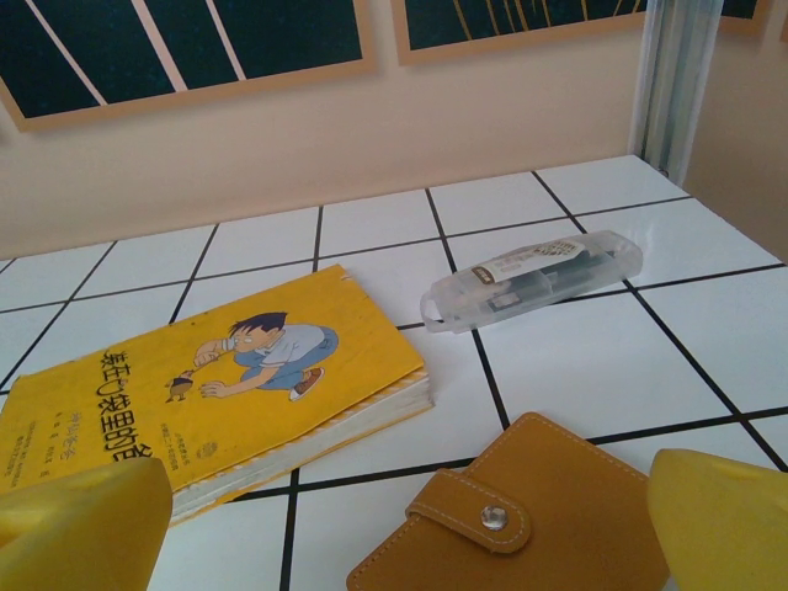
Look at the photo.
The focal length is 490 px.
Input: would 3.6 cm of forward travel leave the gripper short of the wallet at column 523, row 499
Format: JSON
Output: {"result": true}
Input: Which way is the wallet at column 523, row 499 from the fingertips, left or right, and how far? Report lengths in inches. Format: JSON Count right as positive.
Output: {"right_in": 1.8}
